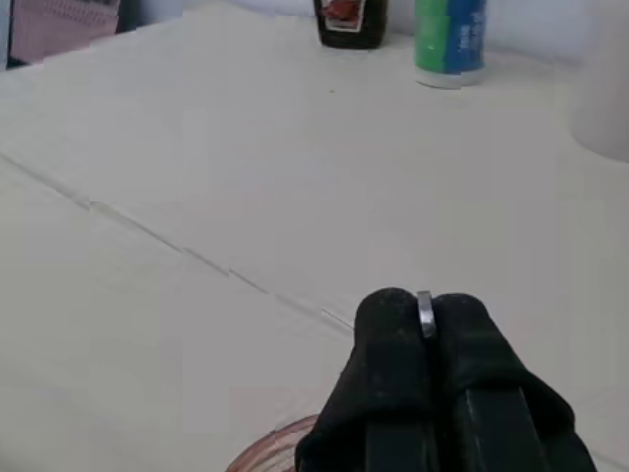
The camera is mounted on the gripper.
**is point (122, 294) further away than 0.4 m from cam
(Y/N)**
N

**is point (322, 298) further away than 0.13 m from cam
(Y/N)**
Y

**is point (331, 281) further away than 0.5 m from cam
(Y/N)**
N

